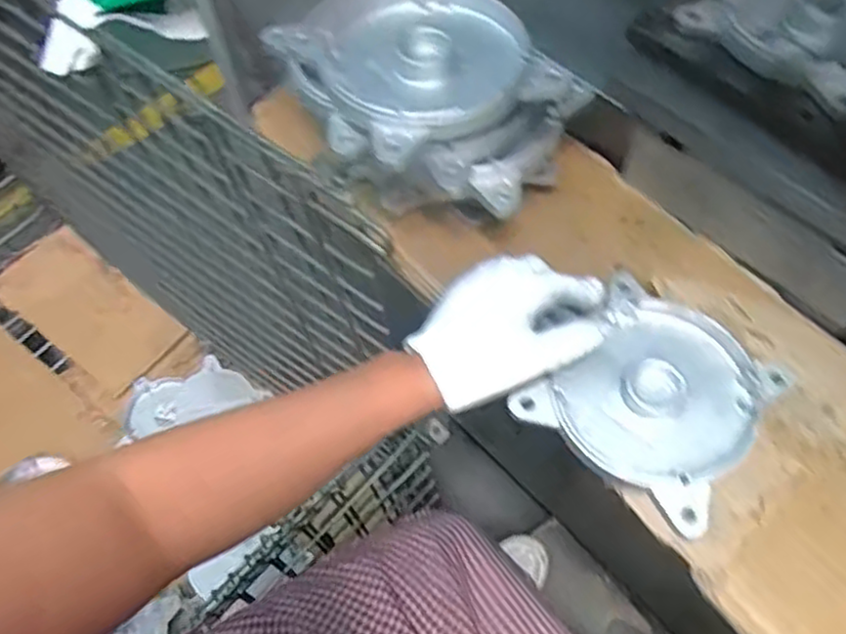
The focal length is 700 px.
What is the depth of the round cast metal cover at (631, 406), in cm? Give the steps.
Edges: (509, 395), (705, 533)
Physical size: about 16.5 cm
Size in pixels = sqrt((705 - 509)^2 + (533 - 395)^2) = 240 px
Depth = focal length * physical size / size in pixels = 700 * 16.5 / 240 = 48.1 cm
